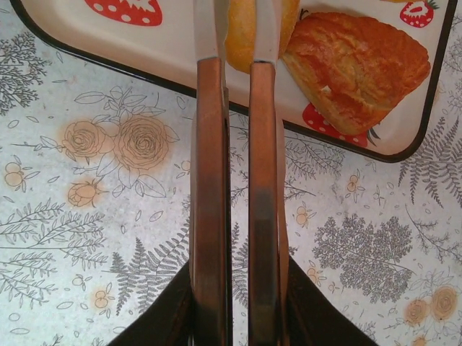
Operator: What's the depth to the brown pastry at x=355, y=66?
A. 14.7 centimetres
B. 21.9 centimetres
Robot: B.
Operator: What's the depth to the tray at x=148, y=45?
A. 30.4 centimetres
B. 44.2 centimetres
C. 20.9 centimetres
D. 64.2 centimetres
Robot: C.
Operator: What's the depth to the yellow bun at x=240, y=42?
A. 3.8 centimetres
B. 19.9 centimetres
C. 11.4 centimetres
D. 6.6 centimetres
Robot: B.
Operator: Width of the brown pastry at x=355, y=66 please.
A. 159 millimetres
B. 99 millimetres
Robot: B.
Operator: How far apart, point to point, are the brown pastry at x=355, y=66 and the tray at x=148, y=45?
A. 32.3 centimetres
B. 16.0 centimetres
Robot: B.
